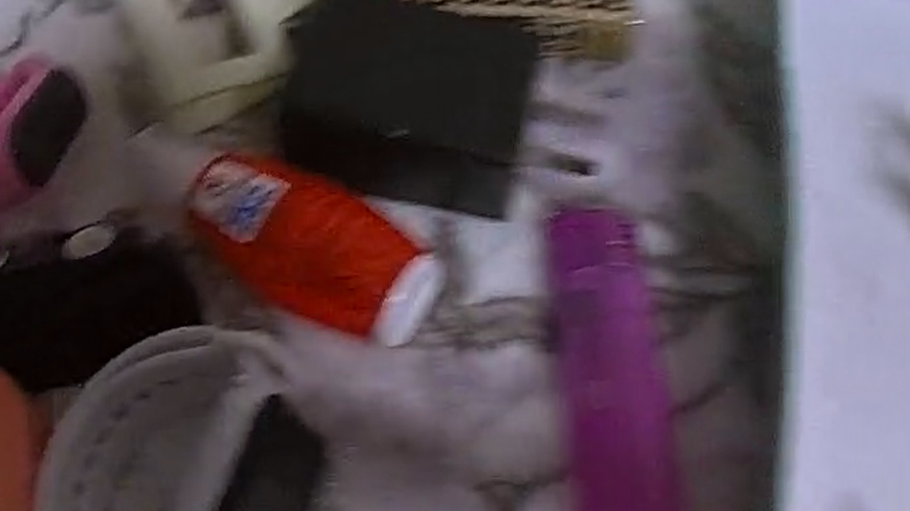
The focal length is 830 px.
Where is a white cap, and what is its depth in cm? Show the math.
Pixel: (407, 300)
Edge pixels: (383, 345), (435, 254)
Apparent size = sqrt((435 - 383)^2 + (345 - 254)^2) = 105 px
True size ≈ 2.1 cm
Depth = focal length * true size / apparent size = 830 * 2.1 / 105 = 16.6 cm
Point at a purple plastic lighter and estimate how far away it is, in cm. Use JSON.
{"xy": [617, 404], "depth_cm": 15.3}
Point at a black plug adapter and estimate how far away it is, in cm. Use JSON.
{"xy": [408, 94], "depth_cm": 16.4}
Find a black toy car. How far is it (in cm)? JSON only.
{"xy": [45, 309], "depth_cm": 15.4}
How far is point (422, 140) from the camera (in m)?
0.162
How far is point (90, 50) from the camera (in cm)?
21.8
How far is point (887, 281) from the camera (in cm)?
16.0
